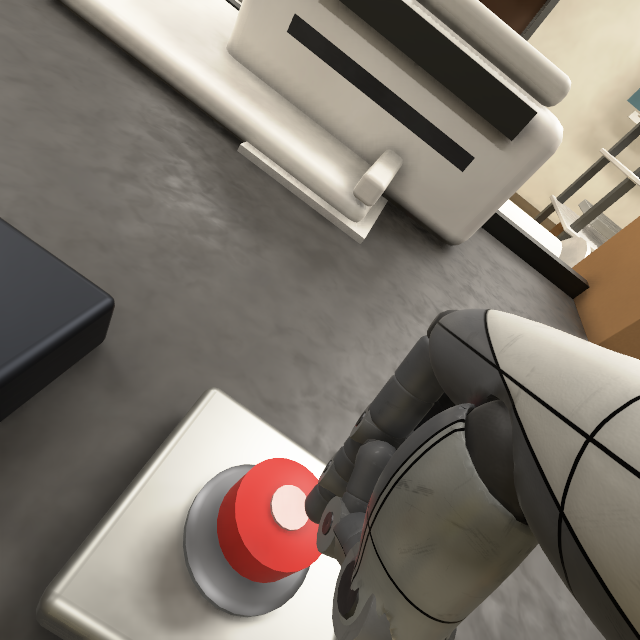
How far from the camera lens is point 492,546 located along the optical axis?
0.247 feet

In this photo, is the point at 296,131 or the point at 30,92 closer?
the point at 30,92

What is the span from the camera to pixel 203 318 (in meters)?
0.38

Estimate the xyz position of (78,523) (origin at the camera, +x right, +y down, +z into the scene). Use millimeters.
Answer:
(-142, 120, 235)

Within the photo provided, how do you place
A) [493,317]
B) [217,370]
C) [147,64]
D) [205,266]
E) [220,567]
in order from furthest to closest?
[147,64]
[205,266]
[217,370]
[220,567]
[493,317]

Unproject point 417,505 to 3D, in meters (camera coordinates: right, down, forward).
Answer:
(0.020, 0.038, 0.081)

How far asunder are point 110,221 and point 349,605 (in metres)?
0.40

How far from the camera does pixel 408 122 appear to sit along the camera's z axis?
27.62 inches

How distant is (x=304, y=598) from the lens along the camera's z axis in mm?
231

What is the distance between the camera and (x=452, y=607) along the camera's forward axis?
0.08 meters

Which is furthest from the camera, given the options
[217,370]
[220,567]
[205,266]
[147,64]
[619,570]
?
[147,64]

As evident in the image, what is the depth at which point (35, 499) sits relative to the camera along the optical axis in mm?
232

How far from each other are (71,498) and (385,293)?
0.45 meters

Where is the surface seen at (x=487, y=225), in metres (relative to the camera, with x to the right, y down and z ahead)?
(0.439, -0.247, 1.045)

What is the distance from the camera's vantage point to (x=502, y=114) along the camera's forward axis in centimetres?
63.5

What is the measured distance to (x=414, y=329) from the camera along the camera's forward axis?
563 millimetres

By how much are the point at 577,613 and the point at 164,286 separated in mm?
513

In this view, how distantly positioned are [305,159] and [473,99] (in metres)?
0.29

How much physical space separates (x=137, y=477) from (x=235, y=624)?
0.306 feet

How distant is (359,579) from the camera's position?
0.307 feet

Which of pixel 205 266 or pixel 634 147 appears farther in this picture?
pixel 634 147

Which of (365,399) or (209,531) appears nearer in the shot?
(209,531)

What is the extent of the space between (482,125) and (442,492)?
2.410ft
